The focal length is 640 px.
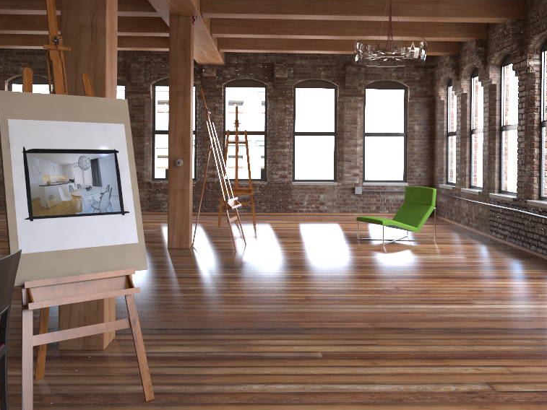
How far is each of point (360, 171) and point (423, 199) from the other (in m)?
4.03

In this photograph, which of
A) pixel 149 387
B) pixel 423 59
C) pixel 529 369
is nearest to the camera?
pixel 149 387

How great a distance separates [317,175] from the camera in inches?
532

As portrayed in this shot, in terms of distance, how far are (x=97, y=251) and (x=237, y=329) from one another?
166cm

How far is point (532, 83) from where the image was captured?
835 centimetres

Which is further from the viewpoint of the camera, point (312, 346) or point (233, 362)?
point (312, 346)

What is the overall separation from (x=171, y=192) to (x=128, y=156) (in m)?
5.03

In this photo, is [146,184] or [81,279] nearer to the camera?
[81,279]

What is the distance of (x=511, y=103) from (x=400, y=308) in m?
5.39

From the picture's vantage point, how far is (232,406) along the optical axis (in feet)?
10.8

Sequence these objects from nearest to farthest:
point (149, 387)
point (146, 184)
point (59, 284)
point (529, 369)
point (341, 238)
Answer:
point (59, 284), point (149, 387), point (529, 369), point (341, 238), point (146, 184)

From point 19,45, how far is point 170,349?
8.79 metres

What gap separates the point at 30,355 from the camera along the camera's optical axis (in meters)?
3.03

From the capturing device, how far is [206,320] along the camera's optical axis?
16.2 feet

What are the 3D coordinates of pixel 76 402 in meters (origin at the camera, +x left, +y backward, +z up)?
(0.99, -3.34, -0.99)

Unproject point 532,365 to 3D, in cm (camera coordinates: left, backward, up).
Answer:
(-157, -391, -97)

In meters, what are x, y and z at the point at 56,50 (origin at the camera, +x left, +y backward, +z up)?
(1.15, -3.39, 0.82)

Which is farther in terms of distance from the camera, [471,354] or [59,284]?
[471,354]

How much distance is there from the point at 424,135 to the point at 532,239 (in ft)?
17.5

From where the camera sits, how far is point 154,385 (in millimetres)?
3576

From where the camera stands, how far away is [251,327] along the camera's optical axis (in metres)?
4.75

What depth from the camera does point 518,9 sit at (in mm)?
8357

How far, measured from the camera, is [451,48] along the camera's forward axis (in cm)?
1128
